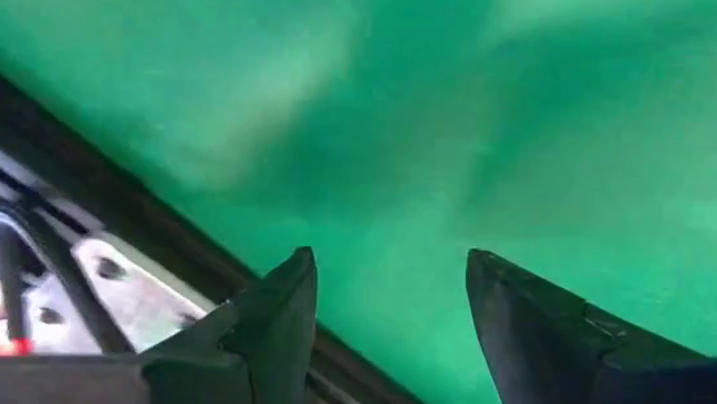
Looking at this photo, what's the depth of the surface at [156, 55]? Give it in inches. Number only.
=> 3.9
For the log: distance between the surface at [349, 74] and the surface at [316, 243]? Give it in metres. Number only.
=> 0.059
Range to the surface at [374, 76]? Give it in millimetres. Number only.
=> 93
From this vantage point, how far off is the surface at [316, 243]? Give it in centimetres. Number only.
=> 13.4
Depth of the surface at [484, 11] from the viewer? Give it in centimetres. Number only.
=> 8.0
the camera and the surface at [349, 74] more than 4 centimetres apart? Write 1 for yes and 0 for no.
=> 1
